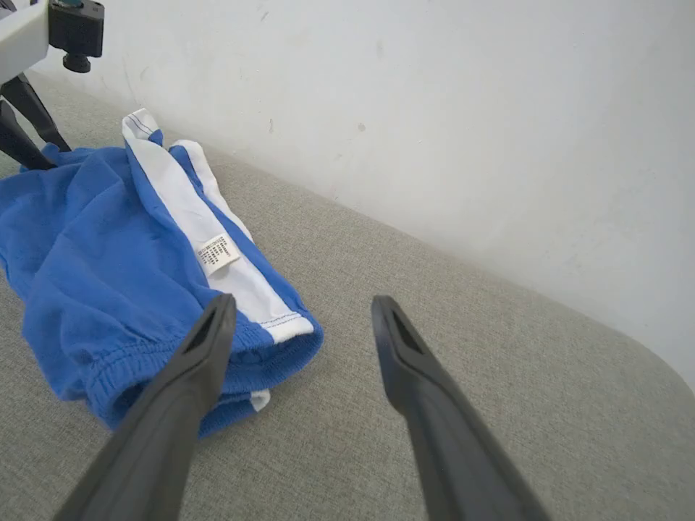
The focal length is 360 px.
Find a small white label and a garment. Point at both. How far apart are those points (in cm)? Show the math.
Small white label: at (218, 252), depth ≈ 24.5 cm
Garment: at (95, 225), depth ≈ 23.3 cm
Gap in the image plane ≈ 7.9 cm
Depth gap = 24.5 - 23.3 = 1.2 cm
Distance = √(gap in the image plane² + depth gap²) = √(7.9² + 1.2²) = 8.0 cm
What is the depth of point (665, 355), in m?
0.452
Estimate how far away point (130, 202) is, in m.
0.268
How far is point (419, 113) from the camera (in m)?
0.407
